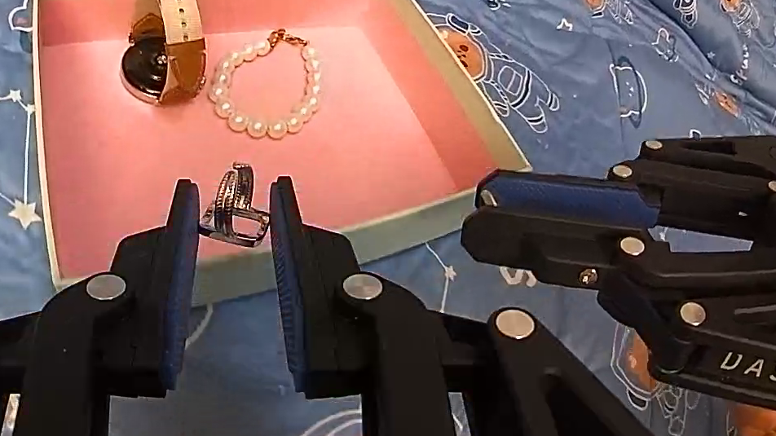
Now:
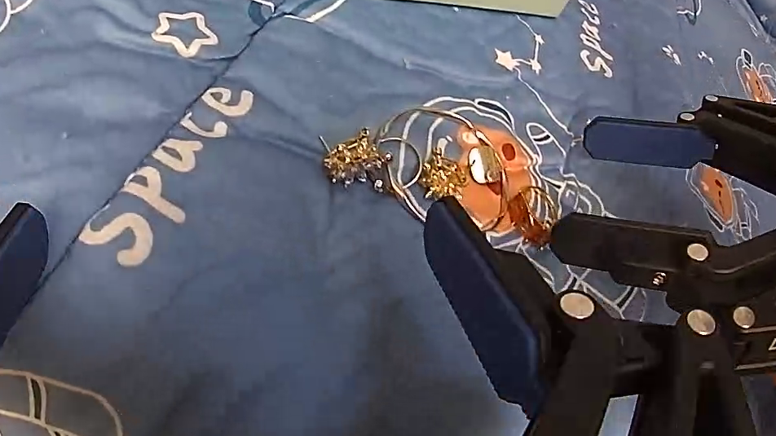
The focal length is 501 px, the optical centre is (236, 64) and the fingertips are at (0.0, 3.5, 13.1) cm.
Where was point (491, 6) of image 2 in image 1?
[396, 248]
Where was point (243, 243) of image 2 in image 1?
out of view
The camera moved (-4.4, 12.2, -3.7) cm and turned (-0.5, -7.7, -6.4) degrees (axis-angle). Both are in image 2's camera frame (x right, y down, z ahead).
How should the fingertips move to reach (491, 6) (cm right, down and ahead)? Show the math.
In image 1: (396, 248)
Lens distortion: too large to triangulate
Depth by eye ≈ 23.1 cm
Right of the camera ≈ 13.0 cm
Down from the camera ≈ -3.0 cm
Offset = (right, down, depth) − fingertips = (13.0, -3.0, 23.1) − (0.0, 3.5, 13.1) = (13.0, -6.5, 10.0) cm
Would closing now pinch that exact spot? no
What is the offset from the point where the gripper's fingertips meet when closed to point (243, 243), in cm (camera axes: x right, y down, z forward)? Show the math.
In image 1: out of view, so can't triangulate
Depth by eye ≈ 12.7 cm
Right of the camera ≈ 0.2 cm
Down from the camera ≈ 4.8 cm
Offset = (right, down, depth) − fingertips = (0.2, 4.8, 12.7) − (0.0, 3.5, 13.1) = (0.2, 1.3, -0.4) cm
Would closing now pinch that exact spot? maybe
